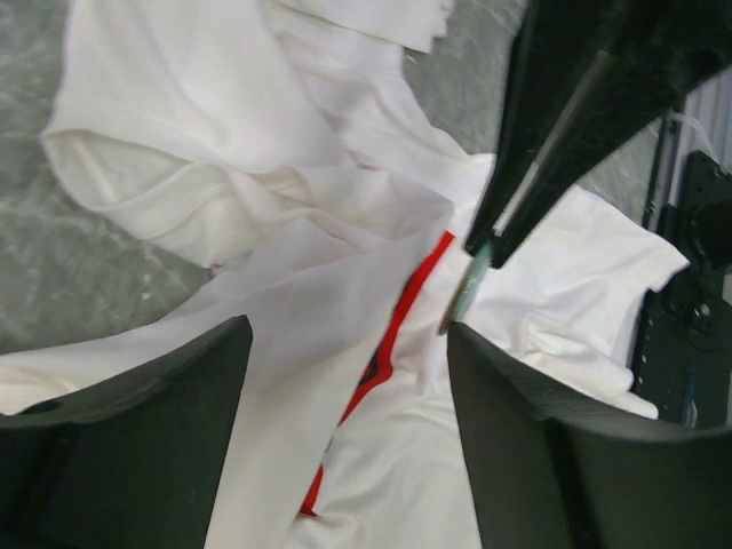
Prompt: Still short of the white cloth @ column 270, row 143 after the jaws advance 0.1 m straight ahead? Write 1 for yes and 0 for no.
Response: 1

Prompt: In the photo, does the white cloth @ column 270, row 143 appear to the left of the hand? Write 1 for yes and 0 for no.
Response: 1

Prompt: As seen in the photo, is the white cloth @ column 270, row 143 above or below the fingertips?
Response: above

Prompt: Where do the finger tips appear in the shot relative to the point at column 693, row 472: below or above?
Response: above

